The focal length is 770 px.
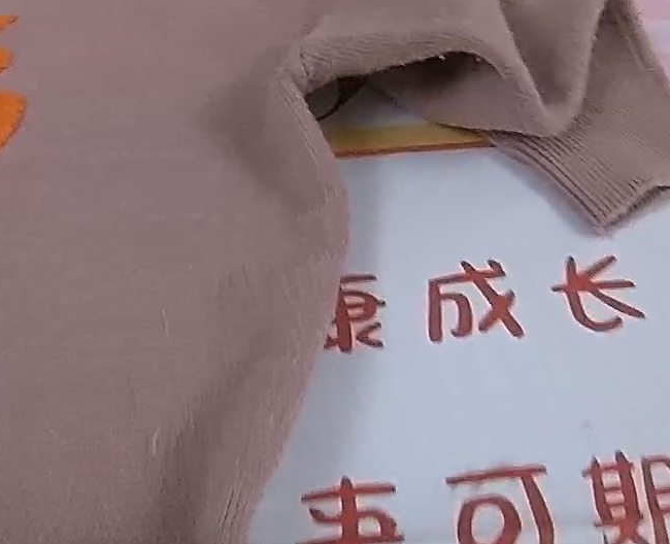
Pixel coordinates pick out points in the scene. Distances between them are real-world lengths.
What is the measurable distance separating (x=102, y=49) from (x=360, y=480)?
183mm

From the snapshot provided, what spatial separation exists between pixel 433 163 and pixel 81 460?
0.146 metres

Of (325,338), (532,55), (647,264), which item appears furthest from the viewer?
(532,55)

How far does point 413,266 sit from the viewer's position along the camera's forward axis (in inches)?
8.63

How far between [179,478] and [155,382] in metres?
0.026

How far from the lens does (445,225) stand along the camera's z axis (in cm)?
22.9

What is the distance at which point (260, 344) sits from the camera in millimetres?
177

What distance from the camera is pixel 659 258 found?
0.219 m

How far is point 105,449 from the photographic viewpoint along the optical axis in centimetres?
15.9

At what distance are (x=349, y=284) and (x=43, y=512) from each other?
10.2 cm

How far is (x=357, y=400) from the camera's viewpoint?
0.626 feet

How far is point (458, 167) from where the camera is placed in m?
0.246

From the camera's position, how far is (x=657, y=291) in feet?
0.693

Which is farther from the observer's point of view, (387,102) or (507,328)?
(387,102)

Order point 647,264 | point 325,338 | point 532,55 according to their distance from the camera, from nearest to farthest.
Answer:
point 325,338 < point 647,264 < point 532,55

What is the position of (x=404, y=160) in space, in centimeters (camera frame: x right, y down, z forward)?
(2.3, -3.6, 24.7)

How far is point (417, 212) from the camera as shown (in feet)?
0.761

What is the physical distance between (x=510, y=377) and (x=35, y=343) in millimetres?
121

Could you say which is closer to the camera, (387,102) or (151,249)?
(151,249)

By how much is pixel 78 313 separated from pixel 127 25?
0.464 feet

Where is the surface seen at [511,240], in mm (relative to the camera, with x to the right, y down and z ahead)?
(53, -10, 225)

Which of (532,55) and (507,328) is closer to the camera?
(507,328)

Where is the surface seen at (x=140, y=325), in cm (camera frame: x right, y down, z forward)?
(-4.7, 1.2, 18.2)
